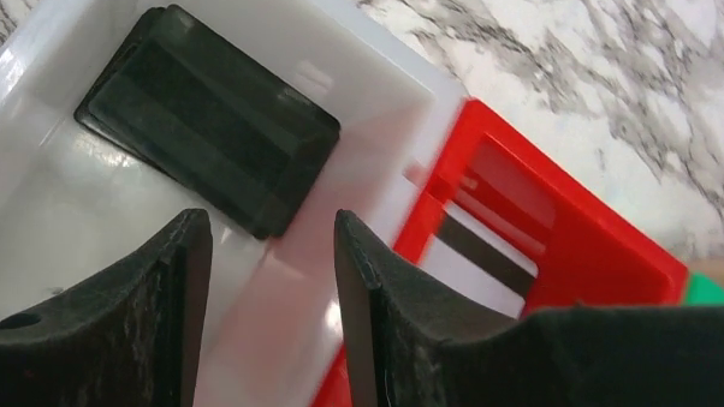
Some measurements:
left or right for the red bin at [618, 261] right
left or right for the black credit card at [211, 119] left
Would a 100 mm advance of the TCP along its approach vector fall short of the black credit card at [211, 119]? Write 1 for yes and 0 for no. 0
